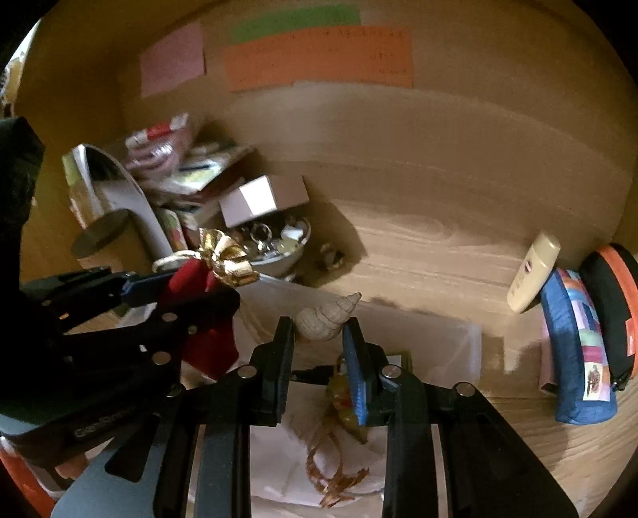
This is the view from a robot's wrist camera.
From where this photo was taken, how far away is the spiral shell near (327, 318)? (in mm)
Its depth is about 113 mm.

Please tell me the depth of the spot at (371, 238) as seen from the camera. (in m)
It's about 0.289 m away.

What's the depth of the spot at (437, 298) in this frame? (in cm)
Roughly 25.2 cm from the viewpoint.

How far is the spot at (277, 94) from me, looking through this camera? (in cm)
Somewhere near 21.4 cm.

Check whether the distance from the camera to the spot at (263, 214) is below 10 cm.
No

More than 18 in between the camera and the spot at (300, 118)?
No

